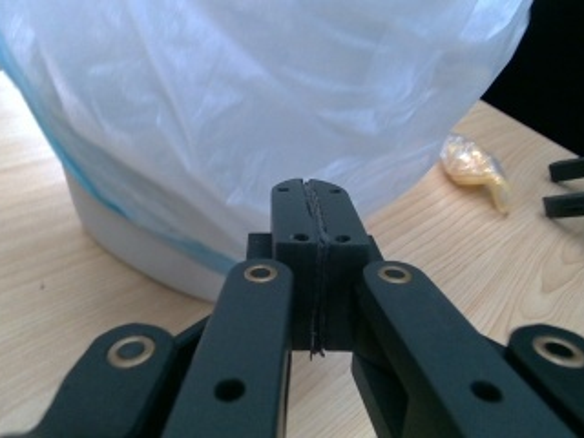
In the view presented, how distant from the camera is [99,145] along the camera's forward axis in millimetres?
157

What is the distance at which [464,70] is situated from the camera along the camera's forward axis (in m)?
0.16

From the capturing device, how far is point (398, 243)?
0.35 metres

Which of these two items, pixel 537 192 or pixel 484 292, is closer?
pixel 484 292

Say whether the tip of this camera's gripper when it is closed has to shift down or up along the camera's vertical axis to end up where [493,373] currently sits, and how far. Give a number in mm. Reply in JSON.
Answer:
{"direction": "down", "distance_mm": 19}

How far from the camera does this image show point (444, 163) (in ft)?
1.44

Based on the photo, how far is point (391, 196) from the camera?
0.668ft

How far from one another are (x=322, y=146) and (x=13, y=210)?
253 mm

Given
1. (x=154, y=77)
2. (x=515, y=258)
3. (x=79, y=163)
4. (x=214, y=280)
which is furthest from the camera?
(x=515, y=258)

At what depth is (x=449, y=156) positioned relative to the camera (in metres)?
0.43

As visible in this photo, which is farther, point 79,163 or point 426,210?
point 426,210

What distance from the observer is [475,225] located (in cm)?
39.0

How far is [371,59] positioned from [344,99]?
0.053 feet

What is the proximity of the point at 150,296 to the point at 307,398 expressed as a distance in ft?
0.40

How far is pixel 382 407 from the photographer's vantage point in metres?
0.07

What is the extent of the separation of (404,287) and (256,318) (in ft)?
0.09

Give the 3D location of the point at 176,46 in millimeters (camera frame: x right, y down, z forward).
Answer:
(-37, -55, 125)

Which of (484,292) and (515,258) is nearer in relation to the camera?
(484,292)

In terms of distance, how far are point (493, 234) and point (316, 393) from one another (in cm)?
24.9

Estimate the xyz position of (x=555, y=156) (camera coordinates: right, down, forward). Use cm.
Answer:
(34.8, -8.3, 53.1)

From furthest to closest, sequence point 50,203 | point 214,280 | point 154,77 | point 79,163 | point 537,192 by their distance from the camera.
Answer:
1. point 537,192
2. point 50,203
3. point 214,280
4. point 79,163
5. point 154,77

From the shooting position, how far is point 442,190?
16.51 inches

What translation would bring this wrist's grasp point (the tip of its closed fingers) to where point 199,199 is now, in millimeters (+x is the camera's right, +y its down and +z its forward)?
(-43, -10, 43)

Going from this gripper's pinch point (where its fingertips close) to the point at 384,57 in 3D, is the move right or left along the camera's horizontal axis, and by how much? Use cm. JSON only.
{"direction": "right", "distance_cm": 2.6}

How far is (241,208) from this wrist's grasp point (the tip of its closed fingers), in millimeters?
46

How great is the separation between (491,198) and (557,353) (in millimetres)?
410

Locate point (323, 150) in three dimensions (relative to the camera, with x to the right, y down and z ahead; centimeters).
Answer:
(1.3, -2.8, 16.3)
